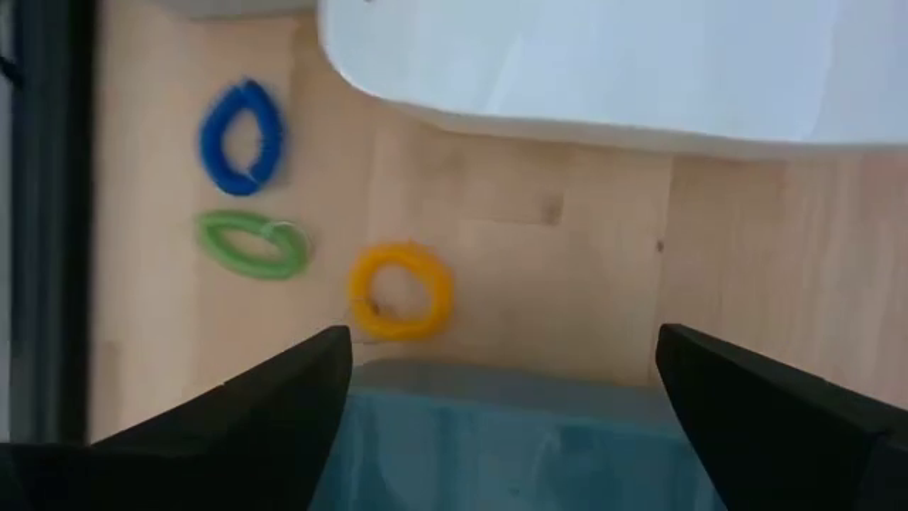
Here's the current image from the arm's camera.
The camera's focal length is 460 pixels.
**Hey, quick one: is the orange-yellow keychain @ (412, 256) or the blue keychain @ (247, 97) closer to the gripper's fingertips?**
The orange-yellow keychain

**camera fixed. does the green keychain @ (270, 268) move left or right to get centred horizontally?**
Right

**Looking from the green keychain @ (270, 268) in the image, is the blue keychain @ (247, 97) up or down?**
Up

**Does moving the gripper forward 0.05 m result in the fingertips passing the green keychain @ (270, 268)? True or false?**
False

